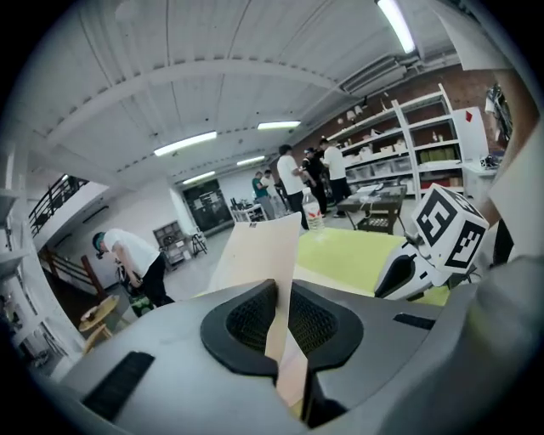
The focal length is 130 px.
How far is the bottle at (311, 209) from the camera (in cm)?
54.3
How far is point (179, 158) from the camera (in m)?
2.981
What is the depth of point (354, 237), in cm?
45.8
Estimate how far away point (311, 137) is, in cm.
398.6
